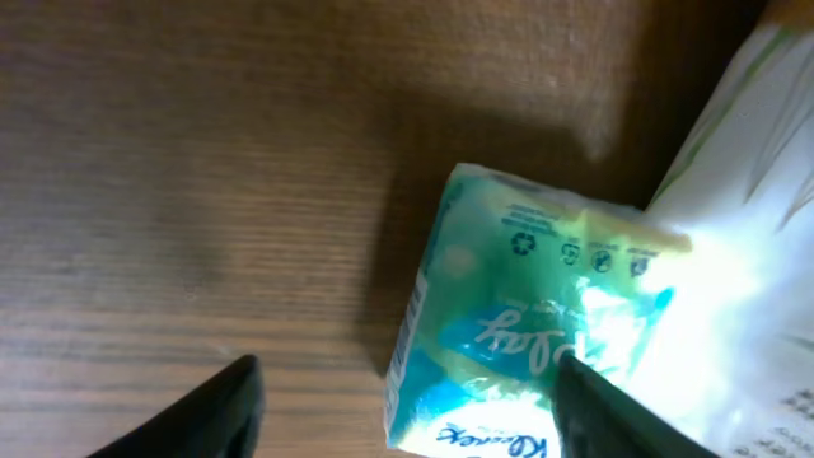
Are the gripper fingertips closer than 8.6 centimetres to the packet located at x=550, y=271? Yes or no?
Yes.

